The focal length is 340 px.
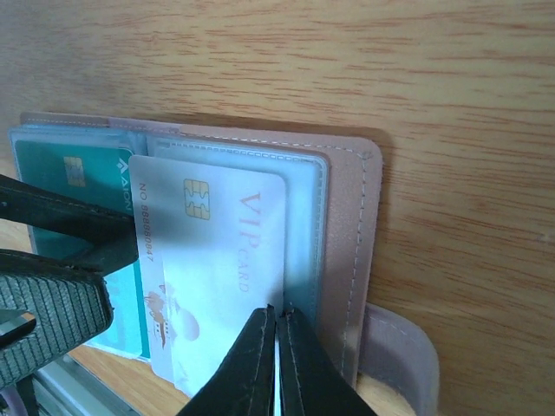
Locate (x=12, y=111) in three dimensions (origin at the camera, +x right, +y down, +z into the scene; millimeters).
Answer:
(-129, -46, 165)

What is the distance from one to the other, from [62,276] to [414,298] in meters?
0.082

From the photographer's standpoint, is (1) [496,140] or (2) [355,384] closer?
(1) [496,140]

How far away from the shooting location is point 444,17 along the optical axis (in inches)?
2.47

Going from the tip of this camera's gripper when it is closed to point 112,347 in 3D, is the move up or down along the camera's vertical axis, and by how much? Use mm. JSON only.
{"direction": "down", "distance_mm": 26}

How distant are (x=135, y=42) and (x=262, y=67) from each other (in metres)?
0.050

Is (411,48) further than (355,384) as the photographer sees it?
No

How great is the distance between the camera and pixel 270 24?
0.082 metres

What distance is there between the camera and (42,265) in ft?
0.254

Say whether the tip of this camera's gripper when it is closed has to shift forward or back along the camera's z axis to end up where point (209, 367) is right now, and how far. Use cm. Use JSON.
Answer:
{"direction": "forward", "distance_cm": 1.8}

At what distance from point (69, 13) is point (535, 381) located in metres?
0.175

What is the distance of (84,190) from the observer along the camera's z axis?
4.78 inches

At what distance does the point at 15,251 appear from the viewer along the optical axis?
0.255ft

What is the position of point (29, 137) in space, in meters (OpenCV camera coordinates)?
(-0.091, -0.025, 0.125)

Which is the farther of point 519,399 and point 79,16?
point 79,16

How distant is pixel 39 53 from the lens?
0.140 meters

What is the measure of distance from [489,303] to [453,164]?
3.0 cm

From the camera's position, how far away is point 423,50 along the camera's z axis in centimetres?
6.6

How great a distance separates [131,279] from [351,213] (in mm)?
88

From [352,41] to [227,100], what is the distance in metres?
0.037

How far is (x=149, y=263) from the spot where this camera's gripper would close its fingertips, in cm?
5.0

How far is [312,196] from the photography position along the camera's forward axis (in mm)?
81

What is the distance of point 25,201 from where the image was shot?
108 mm

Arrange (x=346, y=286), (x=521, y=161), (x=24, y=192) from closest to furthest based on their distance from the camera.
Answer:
(x=521, y=161) → (x=346, y=286) → (x=24, y=192)

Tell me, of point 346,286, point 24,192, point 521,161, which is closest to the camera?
point 521,161

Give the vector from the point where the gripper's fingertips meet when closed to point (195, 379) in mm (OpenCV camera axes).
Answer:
(-29, 27, 23)

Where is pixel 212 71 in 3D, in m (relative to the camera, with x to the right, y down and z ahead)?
(-0.017, -0.037, 0.094)
